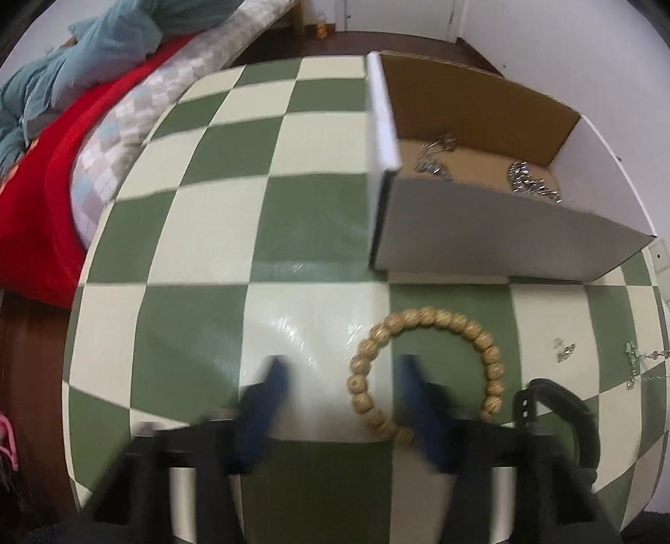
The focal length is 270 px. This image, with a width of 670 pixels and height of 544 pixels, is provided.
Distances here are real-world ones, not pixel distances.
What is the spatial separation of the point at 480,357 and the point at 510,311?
0.113 ft

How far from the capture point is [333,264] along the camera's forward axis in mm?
149

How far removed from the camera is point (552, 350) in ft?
0.398

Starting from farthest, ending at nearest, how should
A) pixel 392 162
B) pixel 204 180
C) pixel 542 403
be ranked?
pixel 204 180
pixel 542 403
pixel 392 162

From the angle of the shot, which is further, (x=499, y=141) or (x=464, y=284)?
(x=499, y=141)

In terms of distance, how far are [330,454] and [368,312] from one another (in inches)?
2.91

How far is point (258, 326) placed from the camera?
135 mm

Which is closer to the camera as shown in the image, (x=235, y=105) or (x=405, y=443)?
(x=405, y=443)

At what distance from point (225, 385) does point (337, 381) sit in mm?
57

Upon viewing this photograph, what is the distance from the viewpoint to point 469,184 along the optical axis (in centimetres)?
8.1

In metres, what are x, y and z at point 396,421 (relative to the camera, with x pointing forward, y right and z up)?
(0.113, 0.029, -0.070)

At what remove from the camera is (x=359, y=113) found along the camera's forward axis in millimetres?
209

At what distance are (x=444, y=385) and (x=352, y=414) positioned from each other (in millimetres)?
48

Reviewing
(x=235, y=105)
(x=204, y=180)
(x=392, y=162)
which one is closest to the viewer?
(x=392, y=162)

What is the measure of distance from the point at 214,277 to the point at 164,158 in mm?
150

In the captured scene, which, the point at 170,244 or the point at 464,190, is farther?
the point at 170,244

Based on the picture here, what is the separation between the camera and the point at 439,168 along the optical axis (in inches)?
6.94

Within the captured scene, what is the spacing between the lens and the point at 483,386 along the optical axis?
11.7 cm

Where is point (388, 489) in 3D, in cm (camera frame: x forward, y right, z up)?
(9.8, 2.5, -10.4)

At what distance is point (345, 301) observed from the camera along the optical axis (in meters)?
0.139

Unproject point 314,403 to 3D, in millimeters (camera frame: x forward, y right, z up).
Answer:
(118, -10, -62)

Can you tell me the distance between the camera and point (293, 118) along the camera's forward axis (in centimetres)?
20.9

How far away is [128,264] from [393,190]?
181 mm
